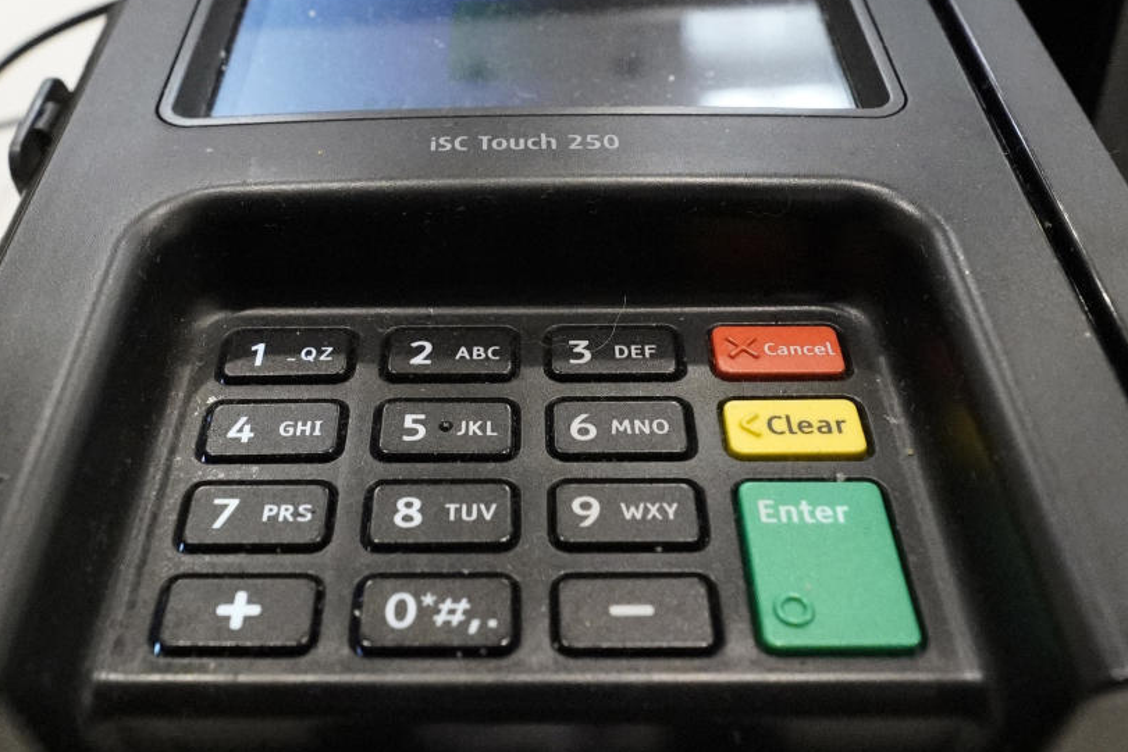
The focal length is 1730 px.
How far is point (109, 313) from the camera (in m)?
0.210
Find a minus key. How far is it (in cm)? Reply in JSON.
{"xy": [634, 615], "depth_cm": 19.6}
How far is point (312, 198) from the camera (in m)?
0.225
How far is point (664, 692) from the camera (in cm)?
19.1
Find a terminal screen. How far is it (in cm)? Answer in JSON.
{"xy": [533, 39], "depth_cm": 26.2}
